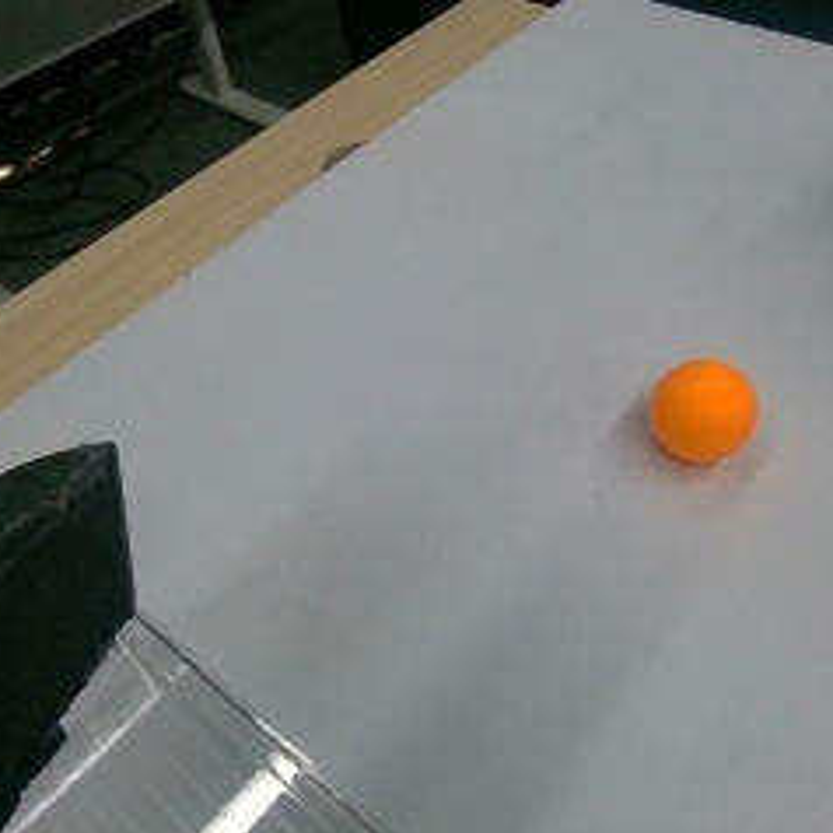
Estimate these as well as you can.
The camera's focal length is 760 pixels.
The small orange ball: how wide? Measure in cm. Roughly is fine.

Approx. 4 centimeters.

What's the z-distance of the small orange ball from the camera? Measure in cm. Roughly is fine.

Approx. 28 centimeters.

